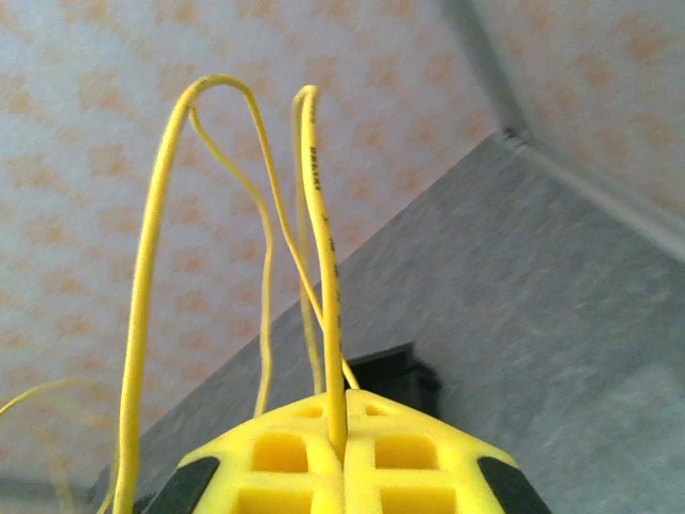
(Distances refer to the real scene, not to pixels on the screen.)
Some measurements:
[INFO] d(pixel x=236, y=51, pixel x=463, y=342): 19in
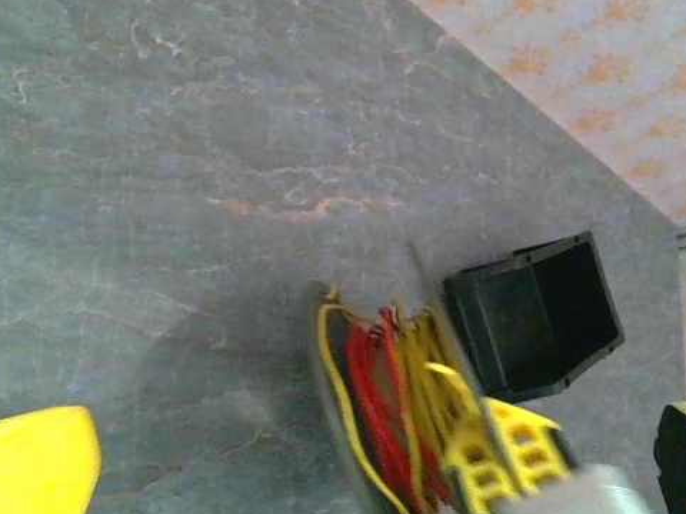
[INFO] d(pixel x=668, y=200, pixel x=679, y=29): 14in
